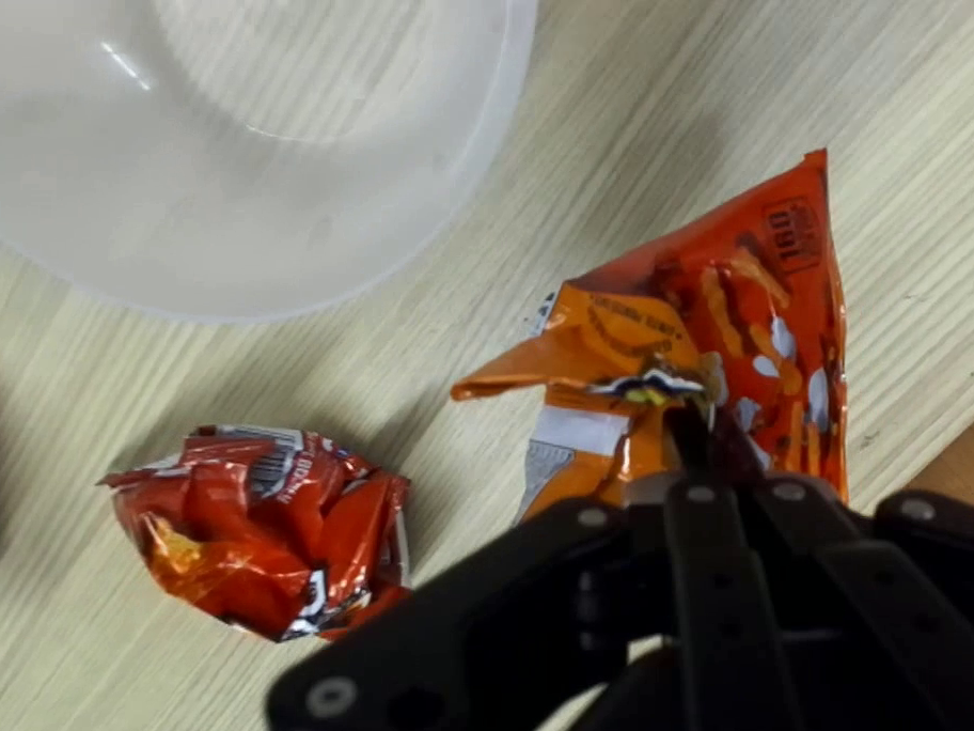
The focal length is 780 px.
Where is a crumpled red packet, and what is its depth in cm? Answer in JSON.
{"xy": [258, 529], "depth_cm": 30.9}
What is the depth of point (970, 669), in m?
0.08
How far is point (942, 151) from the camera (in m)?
0.29
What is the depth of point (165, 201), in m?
0.29
